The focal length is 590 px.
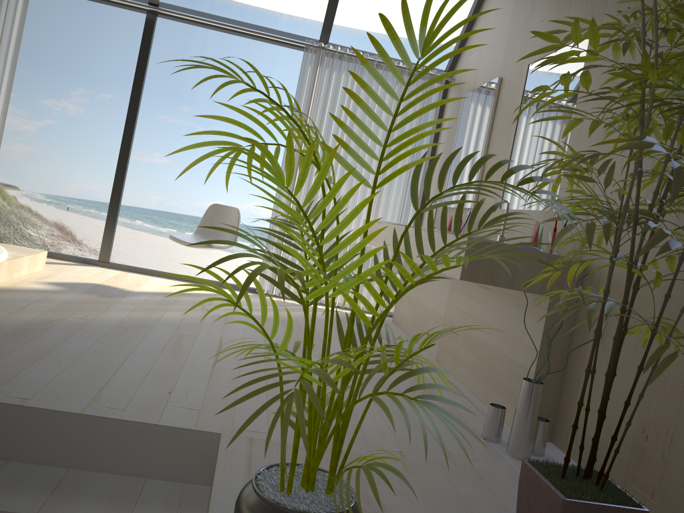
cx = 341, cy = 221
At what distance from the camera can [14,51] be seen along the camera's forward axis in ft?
14.7

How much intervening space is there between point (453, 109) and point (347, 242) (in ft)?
12.9

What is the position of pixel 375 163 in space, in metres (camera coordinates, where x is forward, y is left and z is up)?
(4.89, -0.27, 0.48)

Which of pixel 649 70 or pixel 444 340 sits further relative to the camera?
pixel 444 340

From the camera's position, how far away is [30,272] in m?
3.87

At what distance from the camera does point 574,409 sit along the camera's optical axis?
2.36 metres

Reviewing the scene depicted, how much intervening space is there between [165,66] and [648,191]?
13.9 m

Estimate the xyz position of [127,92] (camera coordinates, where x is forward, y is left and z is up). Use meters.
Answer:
(14.12, 5.11, 3.07)

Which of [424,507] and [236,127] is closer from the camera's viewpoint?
[424,507]

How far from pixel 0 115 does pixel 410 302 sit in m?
3.40

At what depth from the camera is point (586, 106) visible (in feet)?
8.94

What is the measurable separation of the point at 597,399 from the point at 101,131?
1377 cm

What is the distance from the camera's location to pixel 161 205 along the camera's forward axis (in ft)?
47.8

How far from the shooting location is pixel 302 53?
1500cm

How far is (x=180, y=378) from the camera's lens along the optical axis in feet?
7.72

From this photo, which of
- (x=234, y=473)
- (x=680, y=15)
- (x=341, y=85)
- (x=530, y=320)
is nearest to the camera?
(x=680, y=15)

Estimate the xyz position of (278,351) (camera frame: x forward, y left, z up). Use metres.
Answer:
(1.13, 0.12, -0.25)

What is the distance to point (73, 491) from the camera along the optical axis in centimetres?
170

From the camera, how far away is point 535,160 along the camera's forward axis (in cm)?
314

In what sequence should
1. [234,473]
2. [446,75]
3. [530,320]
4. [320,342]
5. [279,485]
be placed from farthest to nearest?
1. [320,342]
2. [530,320]
3. [234,473]
4. [279,485]
5. [446,75]

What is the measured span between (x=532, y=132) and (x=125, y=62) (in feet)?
42.2

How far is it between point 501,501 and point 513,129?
7.42ft
